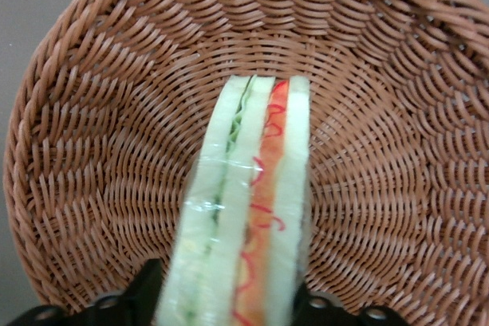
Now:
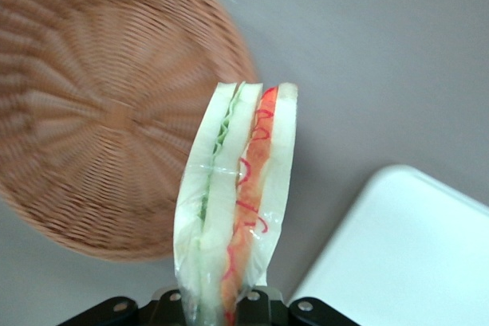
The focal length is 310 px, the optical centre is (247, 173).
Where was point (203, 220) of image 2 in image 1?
moved
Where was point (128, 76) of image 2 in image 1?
hidden
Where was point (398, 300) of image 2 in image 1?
out of view
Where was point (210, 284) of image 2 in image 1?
moved
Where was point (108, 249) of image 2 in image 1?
out of view
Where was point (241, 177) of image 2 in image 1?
moved
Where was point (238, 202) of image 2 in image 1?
moved
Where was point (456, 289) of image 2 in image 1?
out of view
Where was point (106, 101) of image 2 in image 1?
hidden
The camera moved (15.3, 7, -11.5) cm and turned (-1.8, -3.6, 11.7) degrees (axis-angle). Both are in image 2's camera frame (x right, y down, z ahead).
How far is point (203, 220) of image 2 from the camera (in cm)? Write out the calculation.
Same point in image 1: it moved, so can't triangulate
Estimated depth ≈ 12.4 cm
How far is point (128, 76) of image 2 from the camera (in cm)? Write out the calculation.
Same point in image 1: hidden, so can't triangulate
Estimated depth ≈ 31.2 cm
